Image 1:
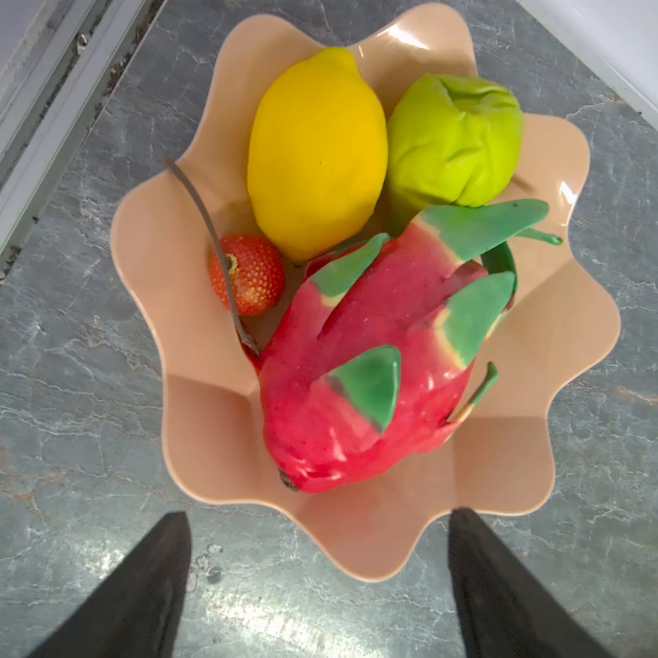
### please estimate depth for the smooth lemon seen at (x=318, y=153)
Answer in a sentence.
The smooth lemon seen at (x=318, y=153) is at a depth of 5.8 in.

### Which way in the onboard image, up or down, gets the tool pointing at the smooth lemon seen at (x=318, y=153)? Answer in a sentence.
In the camera picture, the jaws need to travel toward the smooth lemon seen at (x=318, y=153) by going up.

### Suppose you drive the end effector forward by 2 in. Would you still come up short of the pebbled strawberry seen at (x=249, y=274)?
yes

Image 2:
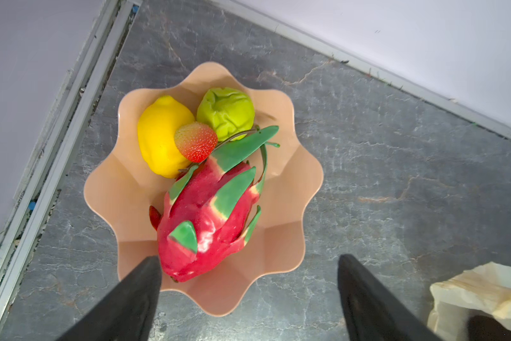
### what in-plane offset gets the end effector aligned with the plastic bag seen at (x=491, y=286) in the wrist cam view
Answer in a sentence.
In the wrist camera view, aligning the jaws with the plastic bag seen at (x=491, y=286) takes a move of 11.0 in right and 6.0 in down.

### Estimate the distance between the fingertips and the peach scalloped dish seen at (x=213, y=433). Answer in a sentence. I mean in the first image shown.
The gap from the gripper tips to the peach scalloped dish seen at (x=213, y=433) is around 3.5 in.

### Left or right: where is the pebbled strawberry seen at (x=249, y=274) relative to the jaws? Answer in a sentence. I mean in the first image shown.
The side of the gripper that the pebbled strawberry seen at (x=249, y=274) is on is the left.

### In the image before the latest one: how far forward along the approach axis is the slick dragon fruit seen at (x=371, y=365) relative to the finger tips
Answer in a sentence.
Depth-wise, along the approach, the slick dragon fruit seen at (x=371, y=365) lies in front of the fingers by 1.7 in.

